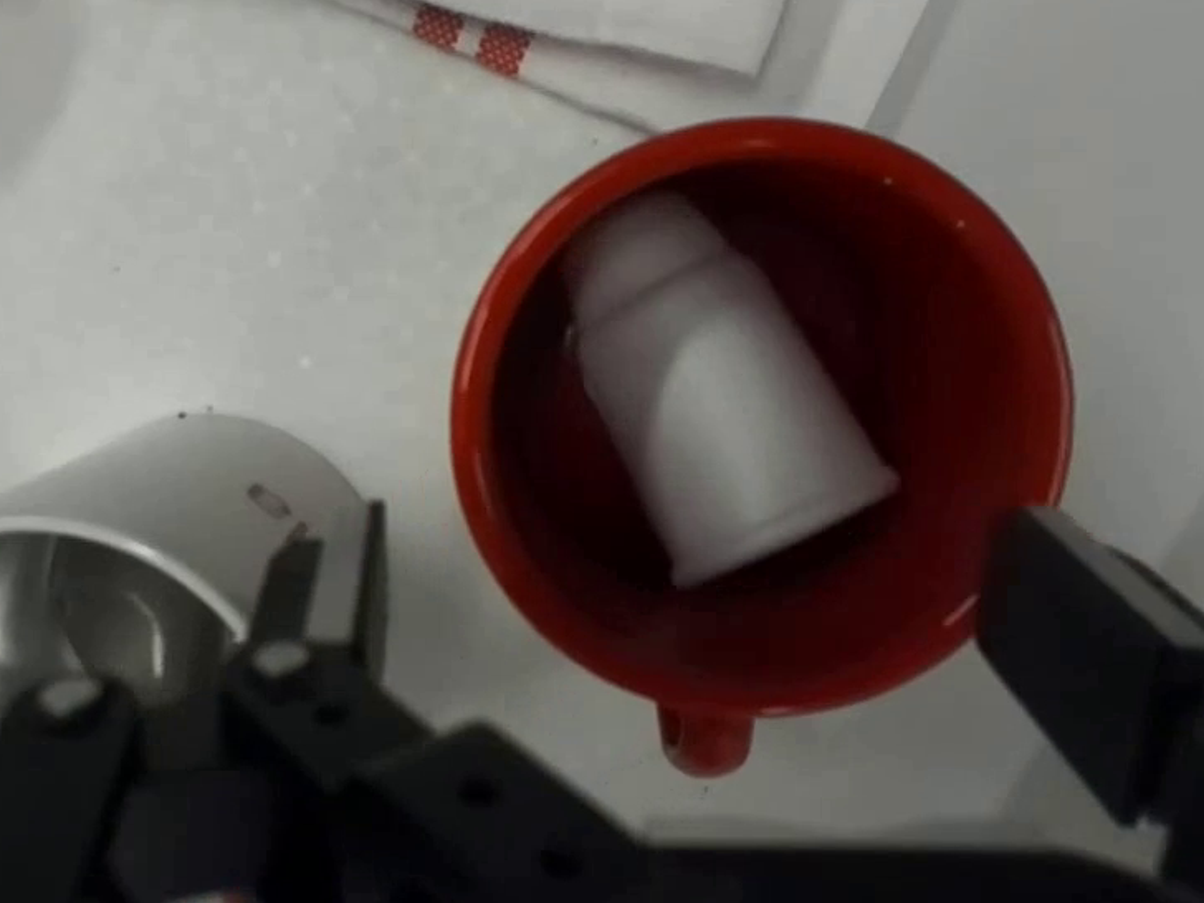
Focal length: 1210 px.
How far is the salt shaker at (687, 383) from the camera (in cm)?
21.7
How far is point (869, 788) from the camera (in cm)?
27.3
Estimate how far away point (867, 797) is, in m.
0.274
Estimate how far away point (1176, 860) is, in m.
0.088
